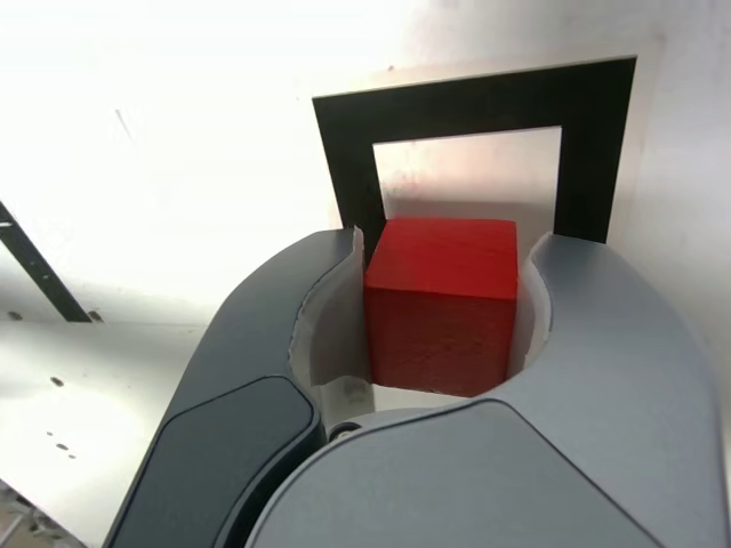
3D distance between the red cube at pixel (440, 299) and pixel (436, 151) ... 6.4 centimeters
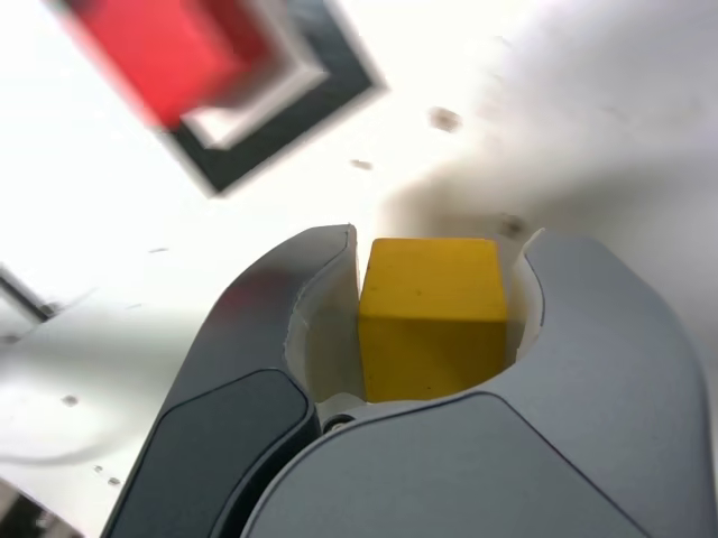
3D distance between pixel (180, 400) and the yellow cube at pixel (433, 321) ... 6.2 centimeters
